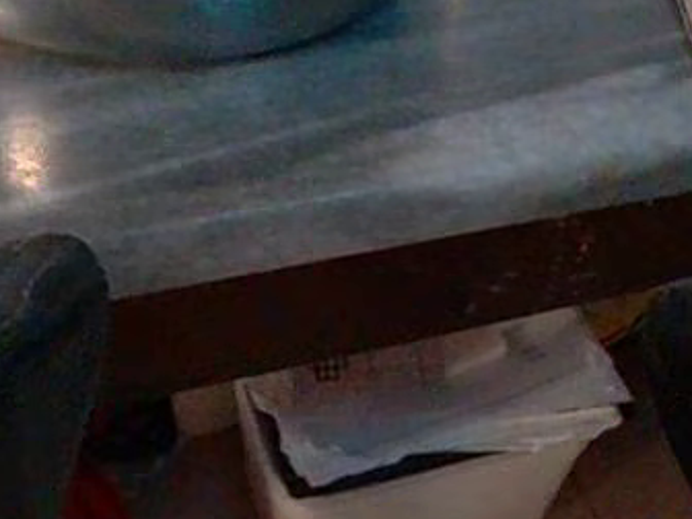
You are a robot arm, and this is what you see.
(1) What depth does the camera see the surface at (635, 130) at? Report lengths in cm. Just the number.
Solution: 18.3
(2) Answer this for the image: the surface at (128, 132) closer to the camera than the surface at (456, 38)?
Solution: Yes.
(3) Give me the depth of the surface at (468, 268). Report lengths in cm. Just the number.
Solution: 18.7
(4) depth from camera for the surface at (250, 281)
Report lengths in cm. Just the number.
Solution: 16.5
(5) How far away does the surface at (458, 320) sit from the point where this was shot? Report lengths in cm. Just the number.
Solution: 20.0
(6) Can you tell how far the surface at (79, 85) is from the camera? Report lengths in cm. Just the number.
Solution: 18.0
